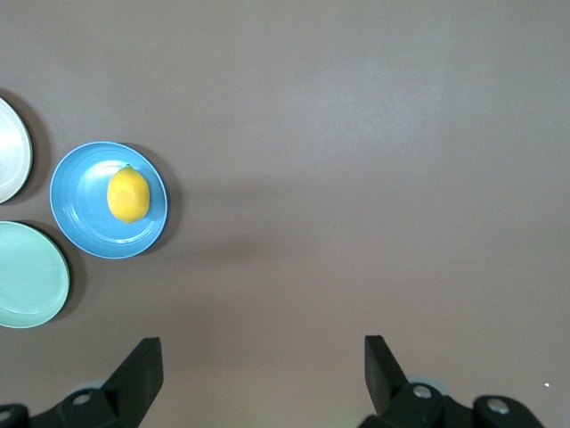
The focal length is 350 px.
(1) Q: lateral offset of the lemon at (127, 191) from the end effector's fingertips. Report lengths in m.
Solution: Close to 0.228 metres left.
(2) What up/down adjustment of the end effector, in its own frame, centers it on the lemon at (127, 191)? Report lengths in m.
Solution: You'd move 0.054 metres up.
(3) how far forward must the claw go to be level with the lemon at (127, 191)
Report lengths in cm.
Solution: It's 37.0 centimetres.
